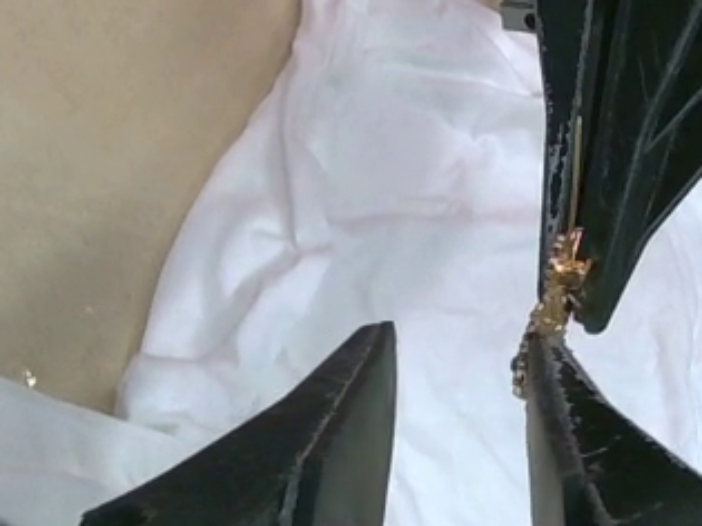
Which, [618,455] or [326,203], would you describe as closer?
[618,455]

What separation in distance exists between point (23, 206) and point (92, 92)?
5.8cm

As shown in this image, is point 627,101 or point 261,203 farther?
point 261,203

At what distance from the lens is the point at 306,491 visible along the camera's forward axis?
0.277ft

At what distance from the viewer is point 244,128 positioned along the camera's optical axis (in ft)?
1.238

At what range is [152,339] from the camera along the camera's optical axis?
12.15 inches

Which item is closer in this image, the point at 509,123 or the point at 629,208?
the point at 629,208

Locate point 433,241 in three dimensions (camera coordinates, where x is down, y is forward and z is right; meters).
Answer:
(-0.010, 0.400, 0.038)

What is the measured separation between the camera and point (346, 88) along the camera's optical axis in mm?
402

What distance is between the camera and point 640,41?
0.518ft

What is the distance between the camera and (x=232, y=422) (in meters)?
0.293

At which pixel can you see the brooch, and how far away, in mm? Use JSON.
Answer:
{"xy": [560, 275], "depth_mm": 170}

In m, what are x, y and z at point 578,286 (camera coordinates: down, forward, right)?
(0.005, 0.171, 0.045)

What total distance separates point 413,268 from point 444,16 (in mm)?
150

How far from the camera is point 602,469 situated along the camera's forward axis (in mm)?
85

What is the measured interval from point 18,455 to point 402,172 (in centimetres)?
21.1

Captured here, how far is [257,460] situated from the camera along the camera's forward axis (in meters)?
0.092

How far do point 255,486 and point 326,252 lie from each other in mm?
247
